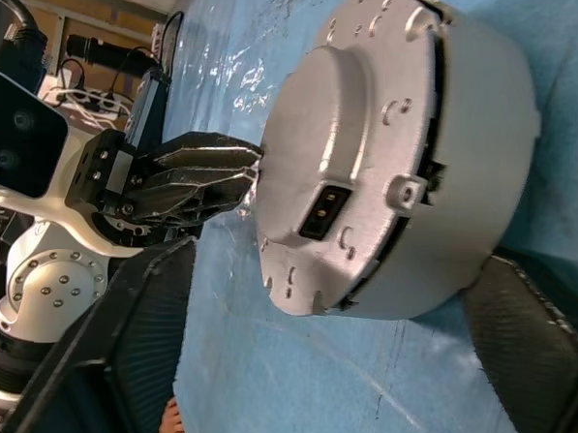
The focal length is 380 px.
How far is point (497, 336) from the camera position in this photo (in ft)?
0.254

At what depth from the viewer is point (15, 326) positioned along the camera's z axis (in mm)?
238

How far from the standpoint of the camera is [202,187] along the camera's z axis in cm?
13.5

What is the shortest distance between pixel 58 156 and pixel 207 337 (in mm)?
173

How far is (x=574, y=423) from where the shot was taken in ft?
0.204

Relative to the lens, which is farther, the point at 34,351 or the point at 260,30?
the point at 260,30

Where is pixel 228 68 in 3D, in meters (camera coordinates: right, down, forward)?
(-0.056, -0.138, 0.354)

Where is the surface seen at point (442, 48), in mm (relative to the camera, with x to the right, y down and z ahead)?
(30, -33, 75)

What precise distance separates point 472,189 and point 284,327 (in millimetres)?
132

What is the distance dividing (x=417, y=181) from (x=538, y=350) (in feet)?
0.117

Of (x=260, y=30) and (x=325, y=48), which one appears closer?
(x=325, y=48)

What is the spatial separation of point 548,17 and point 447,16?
1.45 inches

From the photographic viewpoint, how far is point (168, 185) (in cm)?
14.9

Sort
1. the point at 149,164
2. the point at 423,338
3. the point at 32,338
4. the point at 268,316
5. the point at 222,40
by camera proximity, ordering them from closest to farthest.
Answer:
1. the point at 423,338
2. the point at 149,164
3. the point at 268,316
4. the point at 32,338
5. the point at 222,40

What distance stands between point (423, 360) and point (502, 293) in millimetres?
44

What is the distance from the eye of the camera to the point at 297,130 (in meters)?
0.104

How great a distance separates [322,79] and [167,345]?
7.1cm

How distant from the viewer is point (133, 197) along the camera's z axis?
0.167 metres

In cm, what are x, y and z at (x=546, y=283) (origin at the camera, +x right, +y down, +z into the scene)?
(4.7, 1.2, 7.1)

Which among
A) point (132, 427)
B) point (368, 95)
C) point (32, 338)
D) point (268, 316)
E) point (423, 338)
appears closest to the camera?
point (132, 427)

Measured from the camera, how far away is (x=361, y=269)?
0.080m

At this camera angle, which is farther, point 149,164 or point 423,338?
point 149,164

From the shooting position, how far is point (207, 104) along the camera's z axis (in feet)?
1.351
